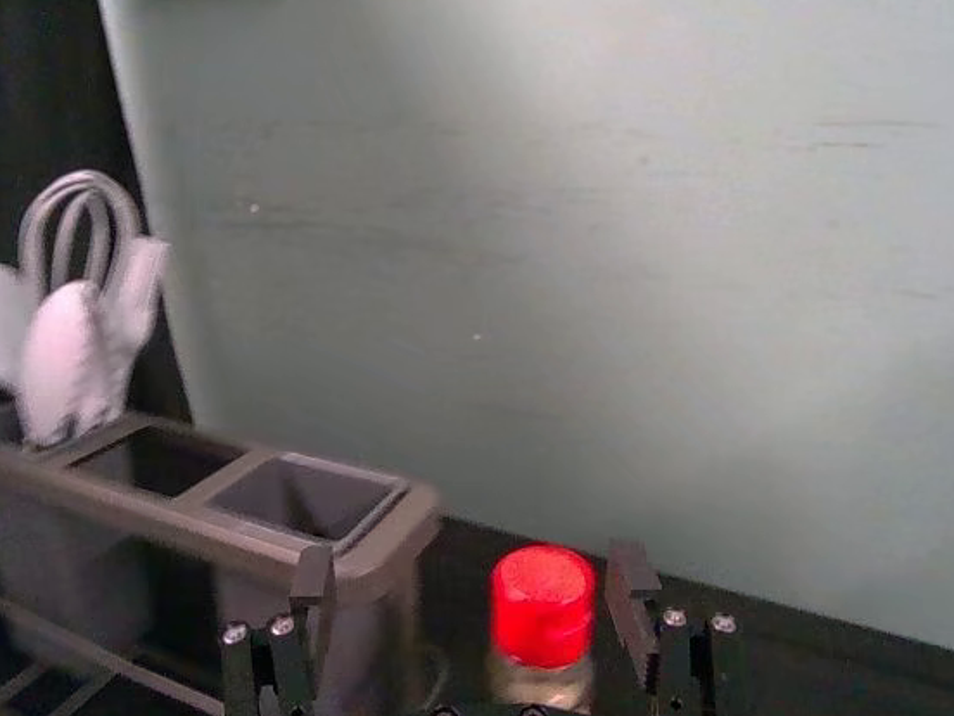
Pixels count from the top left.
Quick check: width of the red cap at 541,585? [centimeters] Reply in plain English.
The span of the red cap at 541,585 from edge to edge is 3.0 cm.

